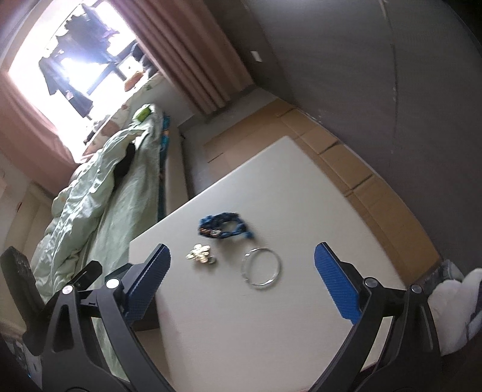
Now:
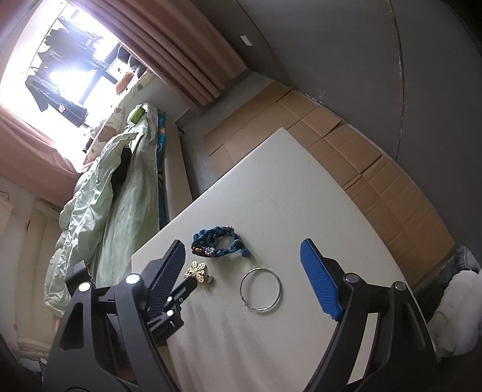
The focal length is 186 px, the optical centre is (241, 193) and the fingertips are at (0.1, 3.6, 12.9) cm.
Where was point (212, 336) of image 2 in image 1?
[210, 313]
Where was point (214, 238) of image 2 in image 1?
[220, 223]
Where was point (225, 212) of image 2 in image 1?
[232, 201]
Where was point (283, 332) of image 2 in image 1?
[281, 306]
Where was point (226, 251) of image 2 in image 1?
[231, 233]
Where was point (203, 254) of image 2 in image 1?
[209, 235]
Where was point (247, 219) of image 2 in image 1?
[252, 207]
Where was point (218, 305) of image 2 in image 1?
[219, 282]
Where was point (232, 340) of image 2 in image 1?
[230, 316]
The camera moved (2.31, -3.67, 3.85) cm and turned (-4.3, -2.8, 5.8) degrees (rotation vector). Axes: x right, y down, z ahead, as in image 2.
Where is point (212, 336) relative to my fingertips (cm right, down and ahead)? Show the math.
Same point in image 1: (210, 313)
Lens distortion: too large to triangulate
Estimated depth ≈ 19.2 cm
Right of the camera ≈ -3.9 cm
Down from the camera ≈ 19.3 cm
Offset = (right, down, depth) − fingertips = (-3.9, 19.3, 19.2) − (0.1, 3.6, 12.9) = (-4.0, 15.7, 6.3) cm
Between the fingers? no
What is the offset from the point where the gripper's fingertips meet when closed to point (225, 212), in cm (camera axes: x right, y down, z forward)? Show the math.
Same point in image 1: (232, 201)
Lens distortion: small
Without the rotation = (232, 201) rotated by (4.3, 2.8, -5.8) degrees = (241, 187)
Disparity in y = 187 − 212 = -25 px
Pixels from centre = 187 − 193 = -6 px
Depth = (focal length × move down − pixels from centre × move ahead) / disparity = (186 × (-3.67) − (-6) × 3.85) / (-25) = (-682.62 − (-23.1)) / (-25) = -659.52 / (-25) = 26.4 cm
Right of the camera = (x − centre x) × depth / focal length = (225 − 241) × 26.4 / 186 = -2.3 cm
Down from the camera = (y − centre y) × depth / focal length = (212 − 193) × 26.4 / 186 = 2.7 cm
Offset = (right, down, depth) − fingertips = (-2.3, 2.7, 26.4) − (0.1, 3.6, 12.9) = (-2.4, -0.9, 13.5) cm
Between the fingers? no
